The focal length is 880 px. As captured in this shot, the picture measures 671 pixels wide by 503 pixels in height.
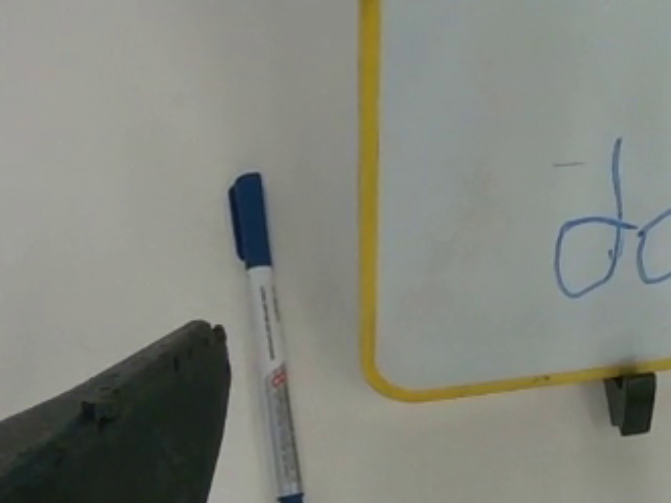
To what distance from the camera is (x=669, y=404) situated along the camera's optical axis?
37.5cm

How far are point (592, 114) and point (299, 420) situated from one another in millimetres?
173

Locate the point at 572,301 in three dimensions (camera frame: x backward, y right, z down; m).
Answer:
(-0.327, 0.091, 0.019)

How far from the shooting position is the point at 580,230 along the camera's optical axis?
1.006ft

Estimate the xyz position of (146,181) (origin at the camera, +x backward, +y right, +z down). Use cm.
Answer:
(-38.9, -7.7, -3.0)

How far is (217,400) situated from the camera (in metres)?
0.149

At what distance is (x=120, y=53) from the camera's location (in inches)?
16.00

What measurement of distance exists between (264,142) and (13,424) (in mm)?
301

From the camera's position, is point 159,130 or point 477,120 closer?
point 477,120

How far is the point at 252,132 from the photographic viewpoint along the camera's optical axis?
15.74 inches

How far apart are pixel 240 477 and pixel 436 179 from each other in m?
0.149

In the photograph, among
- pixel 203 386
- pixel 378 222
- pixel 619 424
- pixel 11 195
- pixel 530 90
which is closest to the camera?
pixel 203 386

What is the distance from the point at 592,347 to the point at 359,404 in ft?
0.324

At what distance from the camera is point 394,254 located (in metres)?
0.303

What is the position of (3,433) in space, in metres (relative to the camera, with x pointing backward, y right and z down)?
(-0.106, -0.036, 0.020)

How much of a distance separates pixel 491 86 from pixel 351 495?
178 millimetres

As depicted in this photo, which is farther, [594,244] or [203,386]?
[594,244]

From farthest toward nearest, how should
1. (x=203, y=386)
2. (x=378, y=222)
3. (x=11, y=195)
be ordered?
(x=11, y=195), (x=378, y=222), (x=203, y=386)

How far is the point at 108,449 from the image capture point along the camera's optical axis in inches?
4.30

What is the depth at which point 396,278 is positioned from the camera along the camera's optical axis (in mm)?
310

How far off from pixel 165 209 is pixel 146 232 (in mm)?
12

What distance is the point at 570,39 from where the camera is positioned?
0.260m

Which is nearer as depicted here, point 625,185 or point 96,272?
point 625,185
